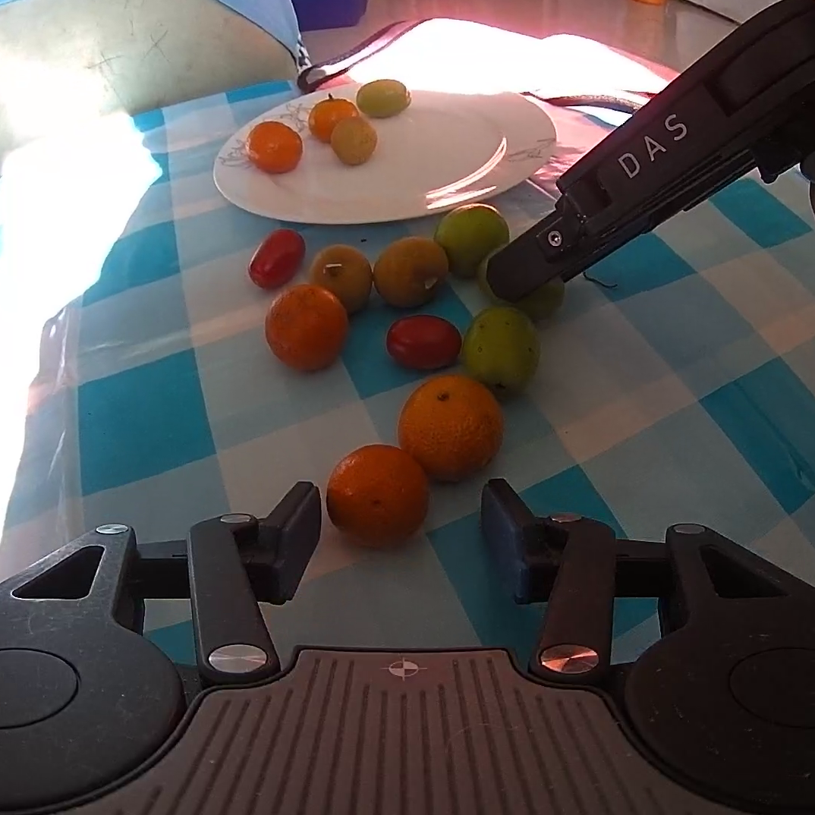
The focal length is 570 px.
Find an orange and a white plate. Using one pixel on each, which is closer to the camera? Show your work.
Orange: pixel (452, 427), depth: about 16.4 cm
White plate: pixel (452, 149), depth: about 31.6 cm
Comparison: 16.4 < 31.6
Closer: orange
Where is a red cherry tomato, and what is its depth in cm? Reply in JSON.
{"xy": [275, 262], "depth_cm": 24.2}
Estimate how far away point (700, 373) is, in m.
0.201
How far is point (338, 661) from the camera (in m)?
0.060
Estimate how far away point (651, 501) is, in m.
0.168
